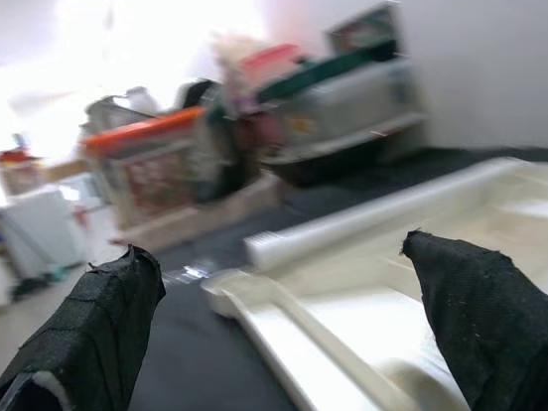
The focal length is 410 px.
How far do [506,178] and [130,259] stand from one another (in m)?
0.601

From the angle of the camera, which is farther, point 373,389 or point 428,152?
point 428,152

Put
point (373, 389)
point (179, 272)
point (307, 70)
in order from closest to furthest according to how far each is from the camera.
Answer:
point (373, 389), point (179, 272), point (307, 70)

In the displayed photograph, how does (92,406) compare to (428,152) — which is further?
(428,152)

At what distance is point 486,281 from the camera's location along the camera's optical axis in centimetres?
7.8

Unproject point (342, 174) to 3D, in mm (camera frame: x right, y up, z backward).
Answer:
(161, 74, -970)

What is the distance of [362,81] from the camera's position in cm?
92.1

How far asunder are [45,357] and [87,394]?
10mm

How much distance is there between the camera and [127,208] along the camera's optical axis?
114.1cm

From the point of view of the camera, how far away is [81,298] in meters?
0.077

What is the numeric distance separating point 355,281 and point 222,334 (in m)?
0.162

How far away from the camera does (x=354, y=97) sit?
0.922 m

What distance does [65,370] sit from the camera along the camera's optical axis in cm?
6.2

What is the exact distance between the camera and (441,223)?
526 millimetres

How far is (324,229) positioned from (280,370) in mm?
228

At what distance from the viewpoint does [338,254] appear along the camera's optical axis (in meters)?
0.508

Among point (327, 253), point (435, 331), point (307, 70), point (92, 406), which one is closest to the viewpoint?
point (92, 406)

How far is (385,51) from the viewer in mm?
1015

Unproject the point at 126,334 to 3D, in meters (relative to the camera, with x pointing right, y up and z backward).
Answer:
(-0.031, -0.027, -0.083)

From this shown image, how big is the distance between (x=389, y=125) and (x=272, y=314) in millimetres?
656

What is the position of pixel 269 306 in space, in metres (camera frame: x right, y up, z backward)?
(-0.005, -0.113, -0.450)

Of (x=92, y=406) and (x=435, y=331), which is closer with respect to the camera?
(x=92, y=406)

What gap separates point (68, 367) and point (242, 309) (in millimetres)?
392
